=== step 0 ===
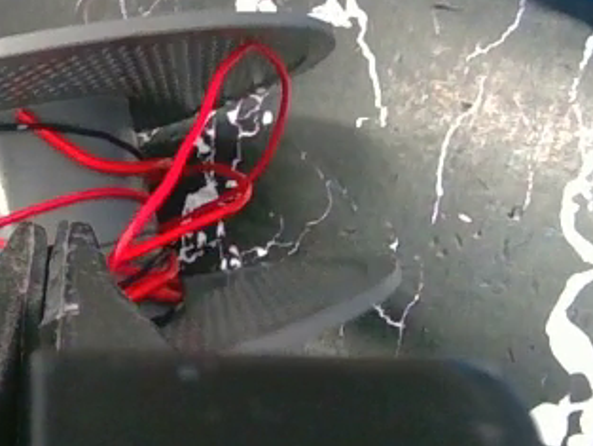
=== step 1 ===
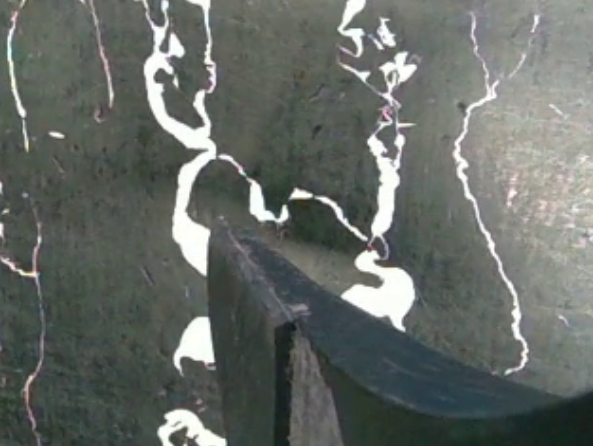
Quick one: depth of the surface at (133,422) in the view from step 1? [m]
I'd estimate 0.250 m.
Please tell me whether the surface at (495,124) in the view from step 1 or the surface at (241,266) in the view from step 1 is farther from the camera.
I think the surface at (495,124) in the view from step 1.
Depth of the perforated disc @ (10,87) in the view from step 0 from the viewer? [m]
Maybe 0.164 m.
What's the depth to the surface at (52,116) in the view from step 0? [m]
Depth: 0.190 m.
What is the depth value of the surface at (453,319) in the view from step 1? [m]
Somewhere near 0.226 m.
